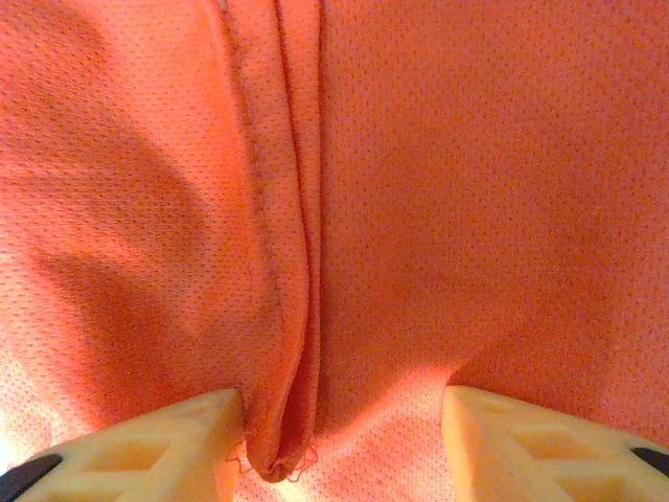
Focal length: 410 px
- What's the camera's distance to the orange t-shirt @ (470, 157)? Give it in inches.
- about 3.3 in
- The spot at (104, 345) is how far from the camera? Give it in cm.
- about 8.9 cm
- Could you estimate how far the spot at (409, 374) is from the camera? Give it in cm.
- about 9.1 cm
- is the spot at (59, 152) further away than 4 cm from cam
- yes
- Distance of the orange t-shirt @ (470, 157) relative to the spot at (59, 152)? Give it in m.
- about 0.088 m
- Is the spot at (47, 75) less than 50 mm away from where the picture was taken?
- no
